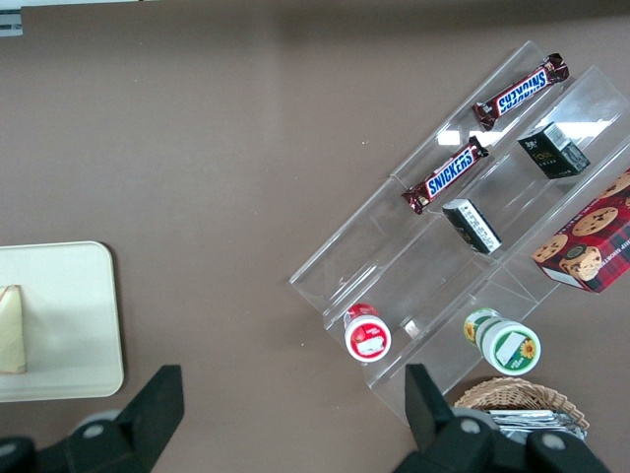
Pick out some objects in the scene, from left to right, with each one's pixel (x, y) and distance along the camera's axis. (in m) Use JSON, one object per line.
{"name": "white red-labeled container", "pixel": [367, 338], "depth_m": 0.415}
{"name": "brown chocolate bar", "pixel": [418, 196], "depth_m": 0.538}
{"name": "clear acrylic display rack", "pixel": [423, 281], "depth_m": 0.621}
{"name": "small black box", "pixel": [463, 215], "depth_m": 0.456}
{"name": "white green-lidded container", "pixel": [511, 347], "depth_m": 0.382}
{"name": "small black box", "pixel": [548, 147], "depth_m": 0.470}

